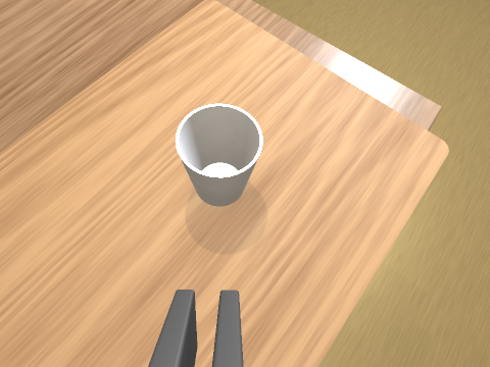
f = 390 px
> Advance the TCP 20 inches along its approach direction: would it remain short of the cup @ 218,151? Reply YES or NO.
NO
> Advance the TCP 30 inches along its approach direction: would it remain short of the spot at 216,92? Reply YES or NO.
NO
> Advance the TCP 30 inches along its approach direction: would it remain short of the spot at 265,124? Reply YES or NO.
NO
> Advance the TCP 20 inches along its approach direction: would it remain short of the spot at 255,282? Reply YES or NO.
NO
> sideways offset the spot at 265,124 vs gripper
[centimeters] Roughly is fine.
3 centimeters right
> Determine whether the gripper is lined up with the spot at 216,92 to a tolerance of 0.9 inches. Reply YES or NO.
NO
